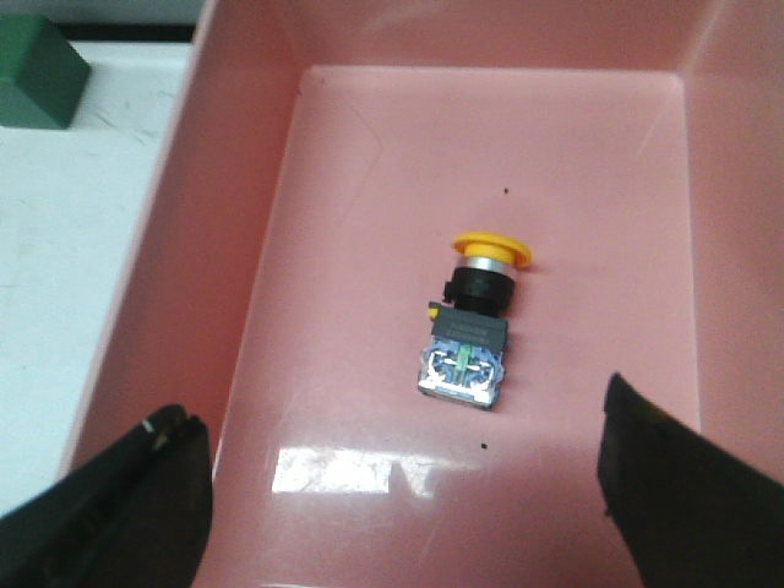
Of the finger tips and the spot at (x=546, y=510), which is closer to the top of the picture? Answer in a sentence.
The finger tips are nearer the top of the picture than the spot at (x=546, y=510).
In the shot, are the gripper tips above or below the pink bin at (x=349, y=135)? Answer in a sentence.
In the shot, the gripper tips are below the pink bin at (x=349, y=135).
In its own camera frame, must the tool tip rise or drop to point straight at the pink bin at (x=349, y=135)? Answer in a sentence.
The gripper should go up.
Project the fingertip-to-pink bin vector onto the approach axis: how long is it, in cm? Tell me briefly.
About 25.0 cm along the axis.
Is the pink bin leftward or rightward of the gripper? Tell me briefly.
Should be left.
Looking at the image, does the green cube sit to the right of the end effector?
no
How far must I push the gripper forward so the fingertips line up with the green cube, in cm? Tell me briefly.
Around 26.9 cm to go.
